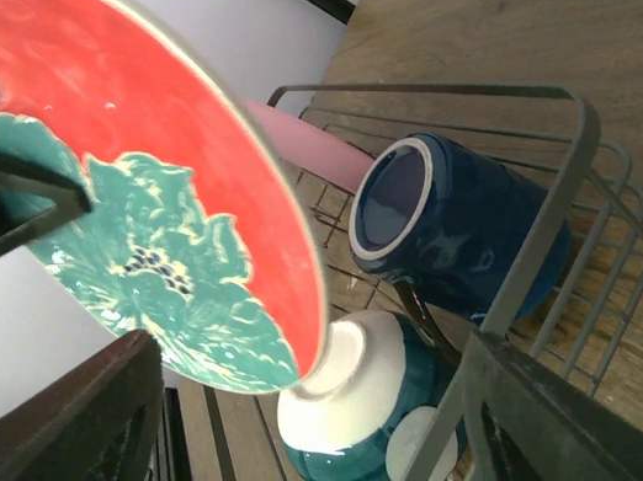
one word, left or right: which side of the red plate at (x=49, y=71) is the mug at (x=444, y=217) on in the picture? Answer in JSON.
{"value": "right"}
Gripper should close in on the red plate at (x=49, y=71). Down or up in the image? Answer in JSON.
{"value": "up"}
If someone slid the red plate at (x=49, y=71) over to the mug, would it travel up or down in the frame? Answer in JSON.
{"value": "down"}
